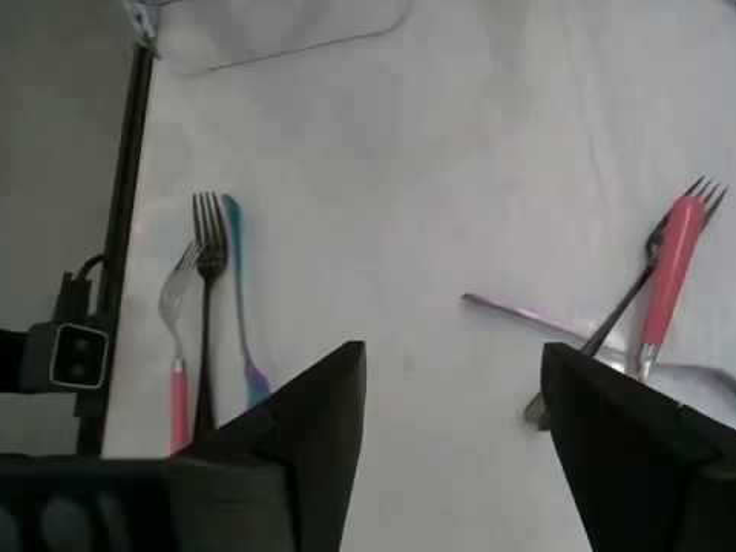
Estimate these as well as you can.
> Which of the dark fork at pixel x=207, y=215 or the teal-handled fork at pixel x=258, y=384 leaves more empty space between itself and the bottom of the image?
the dark fork
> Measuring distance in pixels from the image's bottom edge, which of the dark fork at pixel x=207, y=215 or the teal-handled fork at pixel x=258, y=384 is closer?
the teal-handled fork
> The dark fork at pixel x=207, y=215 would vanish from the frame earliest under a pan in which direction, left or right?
right
